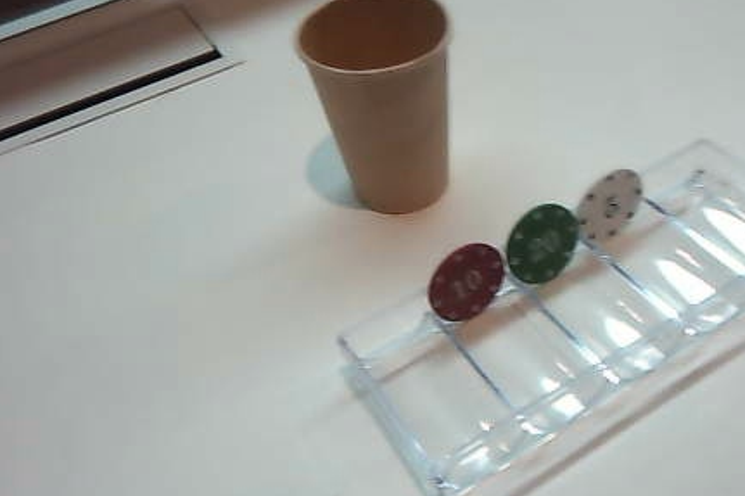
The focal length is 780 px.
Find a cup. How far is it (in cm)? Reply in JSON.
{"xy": [384, 99], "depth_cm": 34.4}
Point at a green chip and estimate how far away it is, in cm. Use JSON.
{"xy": [541, 244], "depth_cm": 34.6}
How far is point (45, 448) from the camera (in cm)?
32.8
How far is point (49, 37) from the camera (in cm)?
58.6
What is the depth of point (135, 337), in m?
0.365
